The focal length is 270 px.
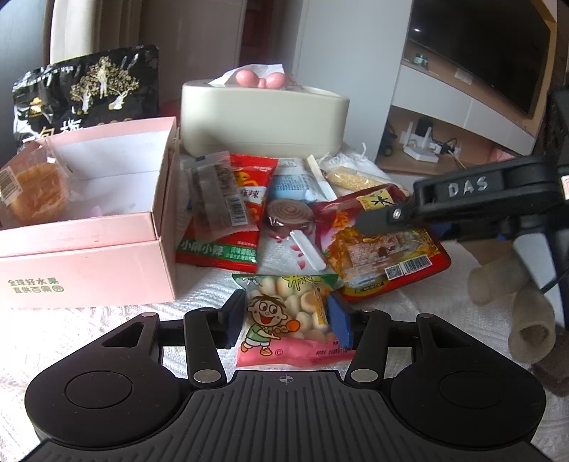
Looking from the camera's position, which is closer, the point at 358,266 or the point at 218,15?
the point at 358,266

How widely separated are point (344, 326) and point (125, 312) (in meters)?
0.132

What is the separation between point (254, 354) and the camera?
0.398 ft

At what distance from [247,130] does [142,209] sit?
167 mm

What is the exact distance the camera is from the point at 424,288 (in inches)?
7.83

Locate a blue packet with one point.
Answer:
(295, 178)

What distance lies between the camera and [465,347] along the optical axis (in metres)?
0.065

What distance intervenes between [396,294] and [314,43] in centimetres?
92.6

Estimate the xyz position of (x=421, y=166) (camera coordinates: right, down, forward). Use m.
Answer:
(0.775, -0.391, 1.348)

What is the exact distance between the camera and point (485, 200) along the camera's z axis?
0.099 metres

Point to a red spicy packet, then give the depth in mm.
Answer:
(237, 253), 192 mm

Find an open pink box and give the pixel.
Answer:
(85,245)

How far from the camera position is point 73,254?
0.111 metres

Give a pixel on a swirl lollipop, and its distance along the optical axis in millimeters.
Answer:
(290, 213), 229 millimeters

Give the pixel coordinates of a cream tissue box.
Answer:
(263, 117)

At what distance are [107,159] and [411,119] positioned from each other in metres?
1.623

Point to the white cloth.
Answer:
(89, 338)

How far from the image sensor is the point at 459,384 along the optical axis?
1.97 inches

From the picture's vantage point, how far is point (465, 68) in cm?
103.4

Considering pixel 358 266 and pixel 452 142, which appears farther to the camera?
pixel 452 142

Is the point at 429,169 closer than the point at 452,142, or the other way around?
the point at 429,169

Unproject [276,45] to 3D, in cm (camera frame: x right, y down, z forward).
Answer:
(-3.6, -77.1, 88.4)

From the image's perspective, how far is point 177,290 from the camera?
0.544 ft
